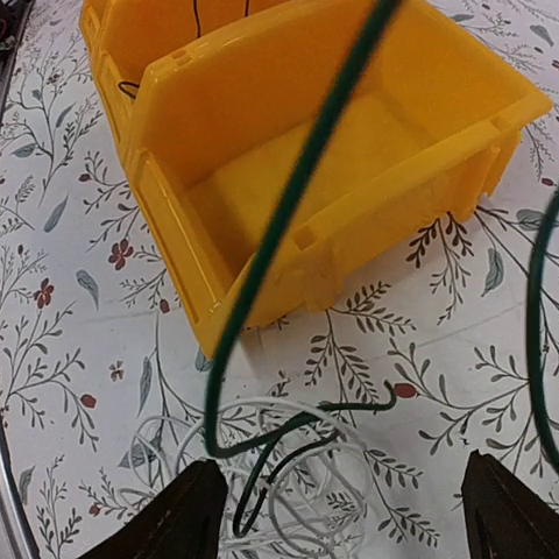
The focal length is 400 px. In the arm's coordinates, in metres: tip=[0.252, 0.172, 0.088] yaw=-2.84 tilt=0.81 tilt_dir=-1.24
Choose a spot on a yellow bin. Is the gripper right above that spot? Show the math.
Yellow bin: at (475, 107)
Spot straight below the gripper: (347, 455)
Gap right in the image: about 0.069 m
Gap up in the image: about 0.152 m
Image right, in the arm's axes = (cos(yaw), sin(yaw)) = (cos(-2.84), sin(-2.84)) = (-0.955, -0.297)
Image up, in the arm's axes = (-sin(yaw), cos(yaw)) = (0.297, -0.955)
Move = gap right * image right + gap up * image up = 0.069 * (-0.955, -0.297) + 0.152 * (0.297, -0.955) = (-0.021, -0.166) m
New position = tip + move = (0.252, 0.172) + (-0.021, -0.166) = (0.231, 0.006) m
Length of the move = sqrt((-0.021)^2 + (-0.166)^2) = 0.167 m
Lined up (within 0.02 m)? 0.167 >= 0.02, so no
